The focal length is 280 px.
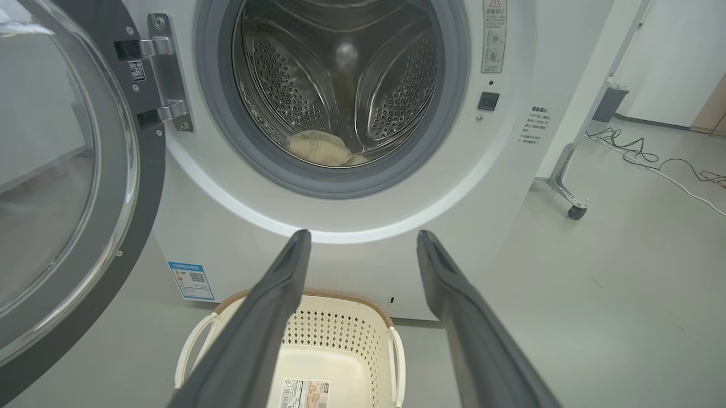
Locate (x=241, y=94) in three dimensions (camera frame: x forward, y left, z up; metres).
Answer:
(0.387, 0.167, 0.144)

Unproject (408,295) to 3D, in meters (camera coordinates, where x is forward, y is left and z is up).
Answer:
(0.529, -0.091, -0.188)

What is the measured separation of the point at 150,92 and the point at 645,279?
4.003 ft

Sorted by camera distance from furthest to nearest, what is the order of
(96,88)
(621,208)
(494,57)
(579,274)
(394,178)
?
(621,208), (579,274), (394,178), (494,57), (96,88)

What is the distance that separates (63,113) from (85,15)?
0.086 metres

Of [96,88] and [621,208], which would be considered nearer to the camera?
[96,88]

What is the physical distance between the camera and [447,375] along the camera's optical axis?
512mm

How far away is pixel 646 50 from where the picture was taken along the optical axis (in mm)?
2173

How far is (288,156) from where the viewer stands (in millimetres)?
439

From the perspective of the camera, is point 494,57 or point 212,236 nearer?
point 494,57

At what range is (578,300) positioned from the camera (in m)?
0.689

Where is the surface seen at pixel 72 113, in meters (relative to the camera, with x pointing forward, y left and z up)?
(0.229, 0.248, 0.073)

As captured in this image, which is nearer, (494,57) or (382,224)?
(494,57)

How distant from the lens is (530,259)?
80.1cm

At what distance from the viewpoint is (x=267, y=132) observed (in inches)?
17.17

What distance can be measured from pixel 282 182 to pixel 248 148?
6.7cm

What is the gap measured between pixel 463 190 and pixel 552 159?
3.005 feet

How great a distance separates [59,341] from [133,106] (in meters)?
0.246

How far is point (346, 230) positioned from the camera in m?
0.463

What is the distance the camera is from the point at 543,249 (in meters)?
0.847

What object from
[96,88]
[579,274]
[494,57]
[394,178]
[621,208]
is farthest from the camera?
[621,208]

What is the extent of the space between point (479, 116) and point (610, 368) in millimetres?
613

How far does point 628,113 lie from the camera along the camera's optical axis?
2452mm
